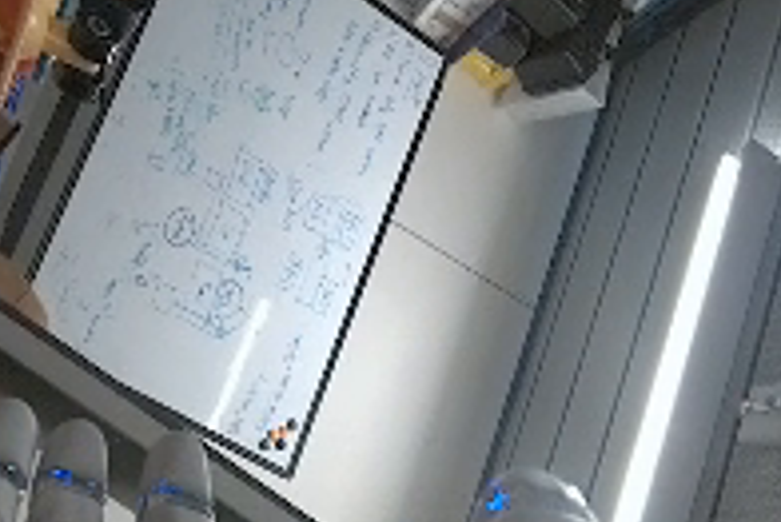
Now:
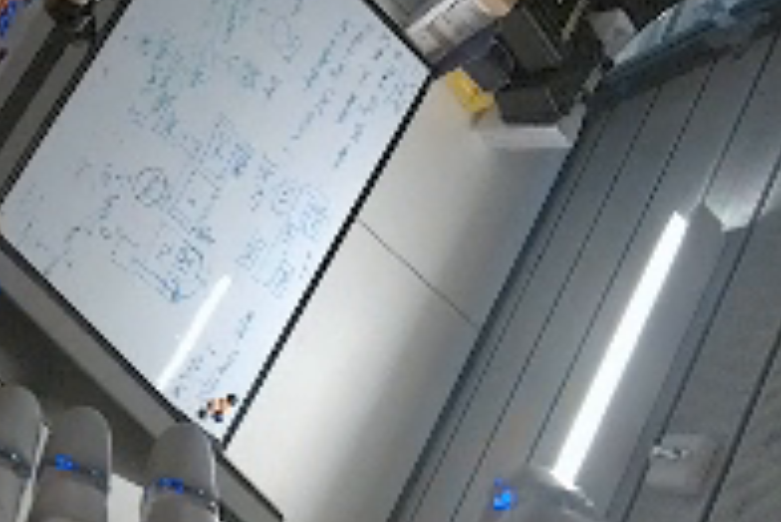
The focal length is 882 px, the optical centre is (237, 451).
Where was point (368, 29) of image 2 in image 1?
[375, 29]
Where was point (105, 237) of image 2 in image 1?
[143, 285]
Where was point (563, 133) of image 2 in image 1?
[592, 93]
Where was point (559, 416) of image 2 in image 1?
[632, 387]
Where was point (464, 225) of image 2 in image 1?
[502, 205]
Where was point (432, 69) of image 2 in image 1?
[446, 55]
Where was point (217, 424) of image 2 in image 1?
[277, 451]
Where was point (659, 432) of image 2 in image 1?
[745, 385]
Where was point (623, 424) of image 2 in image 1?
[703, 384]
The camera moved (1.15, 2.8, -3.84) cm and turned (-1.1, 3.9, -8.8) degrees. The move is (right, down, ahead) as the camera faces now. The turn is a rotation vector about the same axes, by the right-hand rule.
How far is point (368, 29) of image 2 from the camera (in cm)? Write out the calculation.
Same point in image 1: (375, 29)
Lens distortion: small, but non-square pixels can throw off triangulation
Depth ≈ 228.5 cm
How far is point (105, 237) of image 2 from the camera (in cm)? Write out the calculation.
Same point in image 1: (143, 285)
Lens distortion: small, but non-square pixels can throw off triangulation
Depth ≈ 210.3 cm
